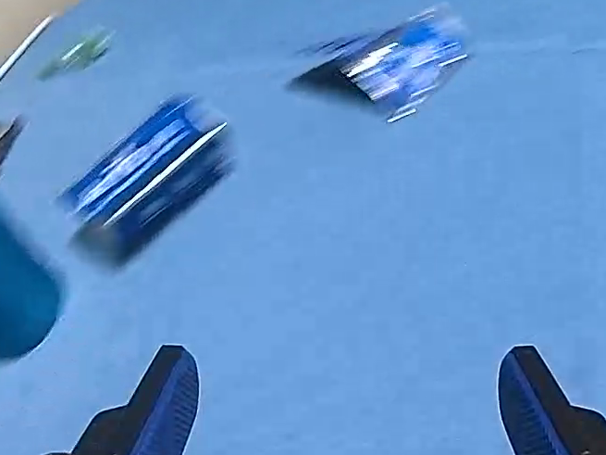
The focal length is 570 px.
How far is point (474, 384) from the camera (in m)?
0.21
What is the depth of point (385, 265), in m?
0.27
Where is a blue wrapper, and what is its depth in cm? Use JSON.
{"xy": [172, 157], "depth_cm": 28.5}
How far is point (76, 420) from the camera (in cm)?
23.5
